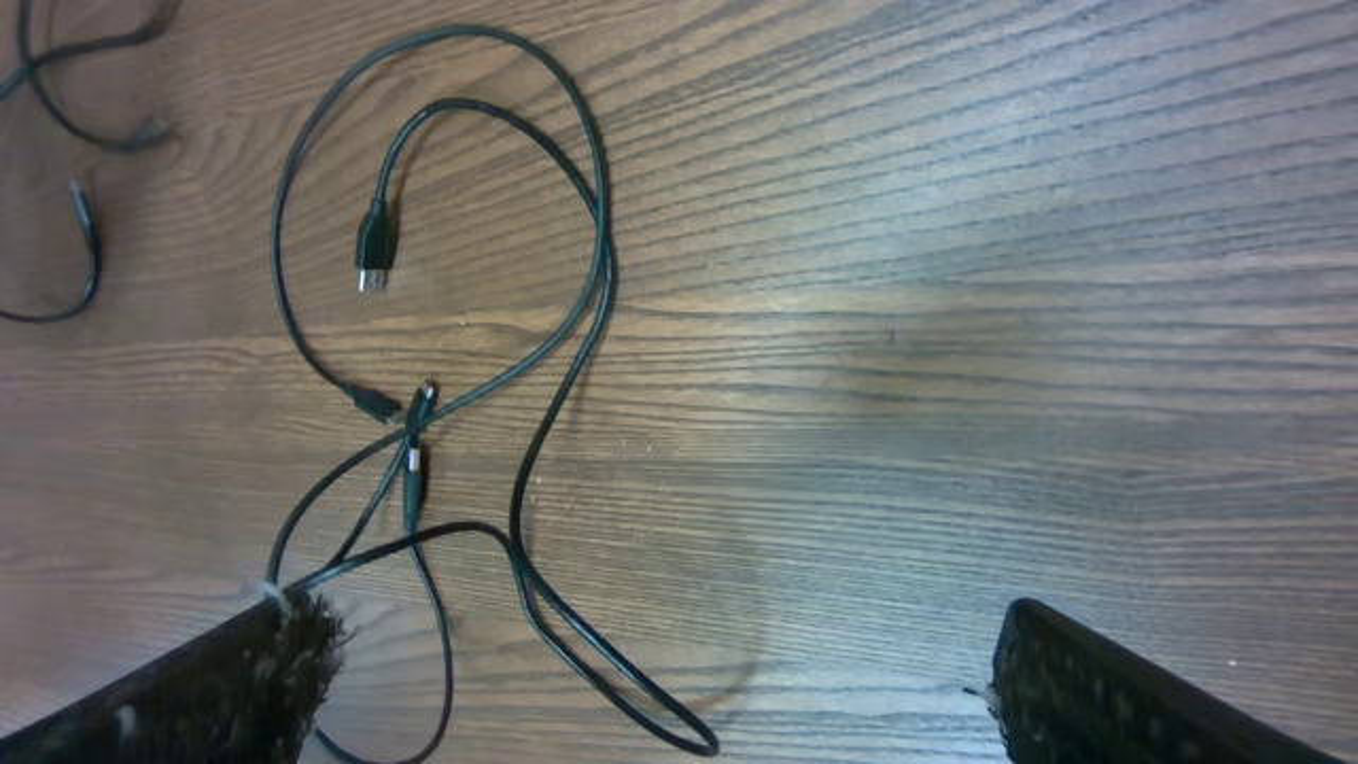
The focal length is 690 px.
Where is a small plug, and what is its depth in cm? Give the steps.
Location: (374, 257)
Endpoints: (376, 202), (376, 289)
Size in pixels = 289 - 202 = 87 px
Actual size ≈ 4.6 cm
Distance = focal length × actual size / size in pixels = 690 × 4.6 / 87 = 36.5 cm
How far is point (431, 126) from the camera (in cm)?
33.7
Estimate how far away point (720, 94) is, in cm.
27.9
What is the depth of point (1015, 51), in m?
0.237
